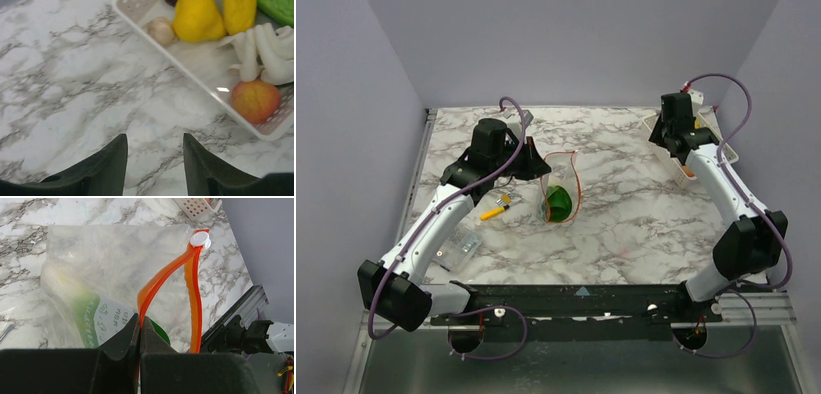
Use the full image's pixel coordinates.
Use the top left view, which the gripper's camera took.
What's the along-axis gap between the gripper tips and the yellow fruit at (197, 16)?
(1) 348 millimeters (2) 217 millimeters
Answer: (2) 217 millimeters
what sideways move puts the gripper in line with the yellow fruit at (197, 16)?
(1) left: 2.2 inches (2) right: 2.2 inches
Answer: (2) right: 2.2 inches
